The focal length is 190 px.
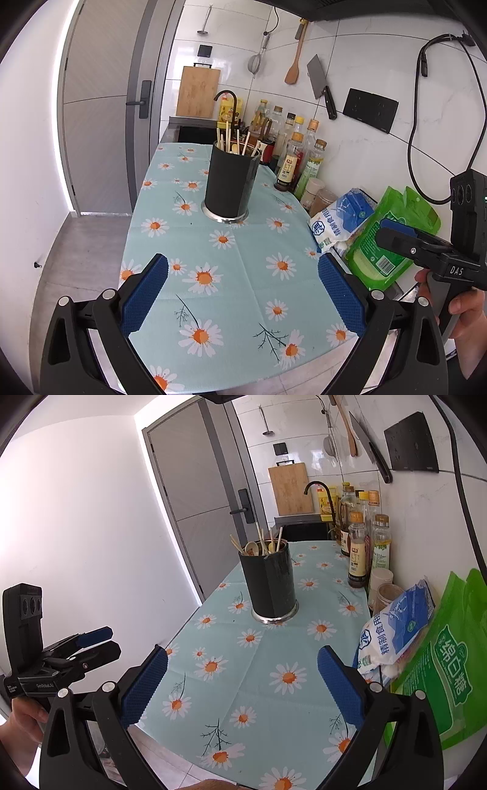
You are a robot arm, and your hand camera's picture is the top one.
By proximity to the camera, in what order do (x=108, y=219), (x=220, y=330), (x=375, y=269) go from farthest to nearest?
(x=108, y=219), (x=375, y=269), (x=220, y=330)

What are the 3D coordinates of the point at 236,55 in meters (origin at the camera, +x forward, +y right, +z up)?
(1.002, -0.060, 1.025)

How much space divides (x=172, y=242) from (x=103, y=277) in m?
1.18

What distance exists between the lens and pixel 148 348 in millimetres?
172

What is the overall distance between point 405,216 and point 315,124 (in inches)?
15.54

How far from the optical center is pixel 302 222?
1.651 ft

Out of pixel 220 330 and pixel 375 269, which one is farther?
pixel 375 269

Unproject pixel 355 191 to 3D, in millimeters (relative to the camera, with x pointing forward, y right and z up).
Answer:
(429, 290, 31)

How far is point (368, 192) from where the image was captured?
15.98 inches

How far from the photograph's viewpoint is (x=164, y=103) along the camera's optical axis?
1.09m

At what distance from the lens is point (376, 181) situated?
0.38 m

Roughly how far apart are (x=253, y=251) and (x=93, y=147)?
1486 mm

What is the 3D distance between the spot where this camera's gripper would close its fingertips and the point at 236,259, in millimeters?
232

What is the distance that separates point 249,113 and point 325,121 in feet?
2.53

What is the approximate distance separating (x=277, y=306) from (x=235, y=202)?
234 millimetres

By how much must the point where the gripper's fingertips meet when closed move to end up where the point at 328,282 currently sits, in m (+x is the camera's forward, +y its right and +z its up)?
(-0.035, 0.049, -0.011)

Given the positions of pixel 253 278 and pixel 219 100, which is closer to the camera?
pixel 253 278

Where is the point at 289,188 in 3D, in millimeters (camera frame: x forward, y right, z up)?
(632, 155, 52)

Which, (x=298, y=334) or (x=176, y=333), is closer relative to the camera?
(x=176, y=333)

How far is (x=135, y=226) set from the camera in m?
0.35

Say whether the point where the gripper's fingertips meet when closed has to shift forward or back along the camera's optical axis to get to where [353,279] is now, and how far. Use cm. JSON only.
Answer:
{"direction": "back", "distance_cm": 5.0}

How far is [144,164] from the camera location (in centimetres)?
131.0

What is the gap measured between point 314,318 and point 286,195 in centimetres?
41.0

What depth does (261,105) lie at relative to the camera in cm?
88.2

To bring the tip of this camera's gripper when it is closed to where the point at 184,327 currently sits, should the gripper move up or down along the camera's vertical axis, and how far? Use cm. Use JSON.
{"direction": "down", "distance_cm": 14.5}

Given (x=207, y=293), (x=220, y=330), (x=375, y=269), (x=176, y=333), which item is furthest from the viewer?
(x=375, y=269)

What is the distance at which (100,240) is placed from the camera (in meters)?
1.23
